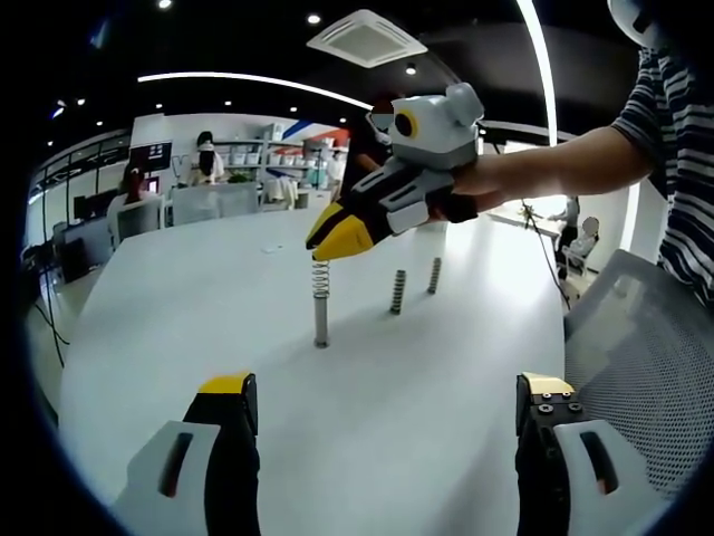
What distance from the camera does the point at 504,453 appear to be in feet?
0.400

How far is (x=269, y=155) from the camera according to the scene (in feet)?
13.179

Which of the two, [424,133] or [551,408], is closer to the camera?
[551,408]

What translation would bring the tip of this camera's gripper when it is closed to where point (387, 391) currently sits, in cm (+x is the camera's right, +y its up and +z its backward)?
(0.5, -4.1, -7.1)

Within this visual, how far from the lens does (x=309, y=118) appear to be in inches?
157.31

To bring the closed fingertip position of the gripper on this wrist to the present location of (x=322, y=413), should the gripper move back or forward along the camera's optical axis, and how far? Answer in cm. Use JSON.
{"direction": "forward", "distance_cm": 4.1}

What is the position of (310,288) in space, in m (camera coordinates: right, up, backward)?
(-0.104, -0.021, -0.355)

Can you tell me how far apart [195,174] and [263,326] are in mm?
2210

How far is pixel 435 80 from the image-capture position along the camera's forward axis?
2.563m

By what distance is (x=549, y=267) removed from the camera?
2.166ft

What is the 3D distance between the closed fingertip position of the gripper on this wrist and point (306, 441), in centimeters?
8.0

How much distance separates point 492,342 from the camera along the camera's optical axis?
26.4 cm

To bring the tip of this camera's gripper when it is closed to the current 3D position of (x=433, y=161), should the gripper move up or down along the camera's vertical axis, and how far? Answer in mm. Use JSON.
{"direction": "up", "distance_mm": 157}

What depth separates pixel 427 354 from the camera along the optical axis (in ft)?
0.780

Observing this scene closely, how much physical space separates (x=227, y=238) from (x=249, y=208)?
1.780 feet

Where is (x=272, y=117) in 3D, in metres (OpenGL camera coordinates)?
(-2.197, 3.277, -3.758)

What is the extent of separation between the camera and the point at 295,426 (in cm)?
14.0

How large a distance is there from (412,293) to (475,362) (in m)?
0.170

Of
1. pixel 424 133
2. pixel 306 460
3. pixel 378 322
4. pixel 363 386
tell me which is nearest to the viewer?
pixel 306 460

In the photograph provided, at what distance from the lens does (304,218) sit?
94.4 cm

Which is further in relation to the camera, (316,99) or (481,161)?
(316,99)

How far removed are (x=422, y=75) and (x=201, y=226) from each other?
348.2 cm

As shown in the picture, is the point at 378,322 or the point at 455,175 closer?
the point at 455,175

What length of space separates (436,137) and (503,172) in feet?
0.302

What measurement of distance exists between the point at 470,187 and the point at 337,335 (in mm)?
210

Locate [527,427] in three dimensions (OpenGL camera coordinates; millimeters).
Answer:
(58, -59, -64)

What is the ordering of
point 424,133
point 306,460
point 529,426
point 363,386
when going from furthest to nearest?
point 363,386 → point 424,133 → point 306,460 → point 529,426
